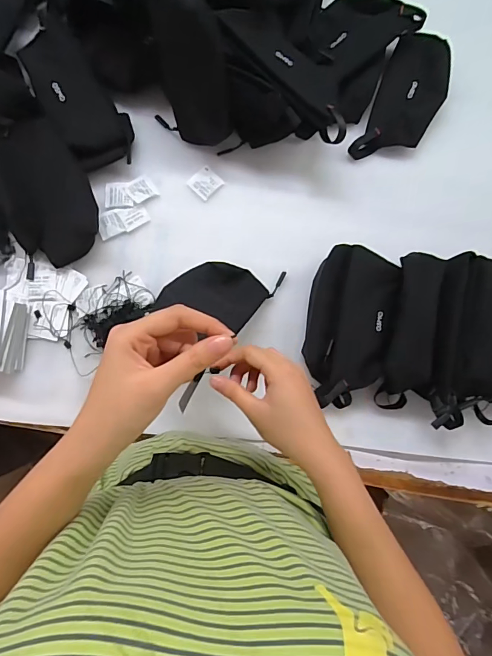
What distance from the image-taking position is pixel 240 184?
1.945 ft

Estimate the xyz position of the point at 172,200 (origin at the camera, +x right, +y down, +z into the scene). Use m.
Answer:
(-0.107, -0.187, 0.585)

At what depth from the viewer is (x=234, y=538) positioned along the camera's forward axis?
27.3 centimetres

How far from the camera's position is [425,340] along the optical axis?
494 millimetres

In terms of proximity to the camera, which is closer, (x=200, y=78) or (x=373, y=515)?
(x=373, y=515)

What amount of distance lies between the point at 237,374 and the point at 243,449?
0.267 ft

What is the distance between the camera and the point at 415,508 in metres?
1.038

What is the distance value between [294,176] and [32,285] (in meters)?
0.407

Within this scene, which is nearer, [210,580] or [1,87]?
[210,580]

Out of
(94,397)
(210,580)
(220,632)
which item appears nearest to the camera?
(220,632)

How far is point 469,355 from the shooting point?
493mm

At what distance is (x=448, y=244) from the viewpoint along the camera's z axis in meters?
0.606

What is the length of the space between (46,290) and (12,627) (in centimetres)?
44.2

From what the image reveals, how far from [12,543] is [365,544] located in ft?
0.874

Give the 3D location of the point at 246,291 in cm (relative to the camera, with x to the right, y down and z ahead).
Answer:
(0.0, -5.0, 54.7)

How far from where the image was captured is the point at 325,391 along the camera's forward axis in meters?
0.520

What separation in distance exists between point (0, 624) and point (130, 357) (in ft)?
0.495

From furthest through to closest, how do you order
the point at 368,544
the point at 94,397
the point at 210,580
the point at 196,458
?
the point at 196,458 > the point at 368,544 > the point at 94,397 > the point at 210,580

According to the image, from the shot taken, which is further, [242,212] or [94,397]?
[242,212]

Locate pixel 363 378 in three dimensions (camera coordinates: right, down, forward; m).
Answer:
(0.151, 0.065, 0.515)

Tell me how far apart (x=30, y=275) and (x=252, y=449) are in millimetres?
385

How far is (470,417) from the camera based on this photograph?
55.1 centimetres

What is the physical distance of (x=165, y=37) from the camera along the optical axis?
1.578 ft
